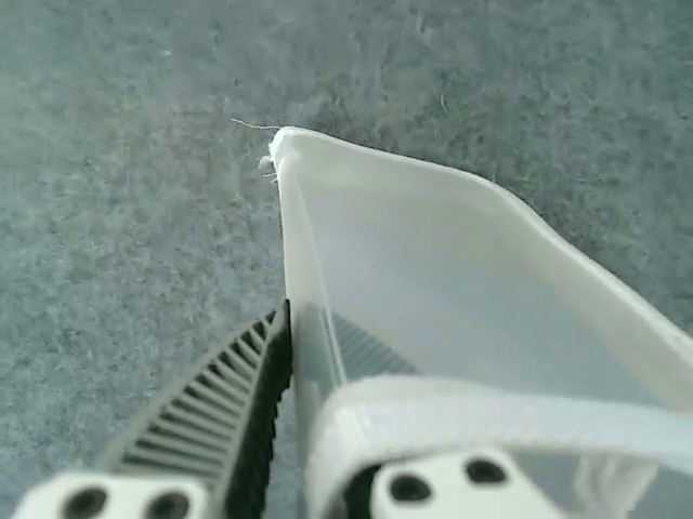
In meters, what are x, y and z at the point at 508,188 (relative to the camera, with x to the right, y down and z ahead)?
(0.106, -0.048, 0.318)

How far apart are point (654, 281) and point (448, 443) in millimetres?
290

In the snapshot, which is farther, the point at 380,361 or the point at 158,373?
the point at 158,373

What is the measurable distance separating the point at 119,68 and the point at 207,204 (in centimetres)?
11.0

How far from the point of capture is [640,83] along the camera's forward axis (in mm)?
338

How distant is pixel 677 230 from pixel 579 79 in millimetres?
120

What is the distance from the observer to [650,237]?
317 millimetres

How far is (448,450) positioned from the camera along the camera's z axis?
82mm

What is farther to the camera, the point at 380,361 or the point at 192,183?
the point at 192,183

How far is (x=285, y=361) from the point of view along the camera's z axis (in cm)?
12.7

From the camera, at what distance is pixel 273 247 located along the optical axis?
0.306 m

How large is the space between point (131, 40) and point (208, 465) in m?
0.327

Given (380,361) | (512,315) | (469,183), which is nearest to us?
(380,361)

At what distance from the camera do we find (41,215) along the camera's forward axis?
30.2 centimetres

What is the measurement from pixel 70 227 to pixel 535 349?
278mm

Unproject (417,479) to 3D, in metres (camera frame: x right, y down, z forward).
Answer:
(0.011, 0.033, 0.074)

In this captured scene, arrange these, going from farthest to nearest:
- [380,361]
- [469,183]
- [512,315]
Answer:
[469,183] → [512,315] → [380,361]

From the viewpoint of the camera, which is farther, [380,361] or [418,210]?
[418,210]

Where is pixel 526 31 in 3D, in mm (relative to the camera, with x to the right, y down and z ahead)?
(127, -163, 346)

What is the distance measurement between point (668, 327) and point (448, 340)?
15.0 centimetres

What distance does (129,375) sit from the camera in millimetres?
287

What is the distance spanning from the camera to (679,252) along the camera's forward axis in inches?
12.44

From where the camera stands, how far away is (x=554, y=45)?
13.50 inches
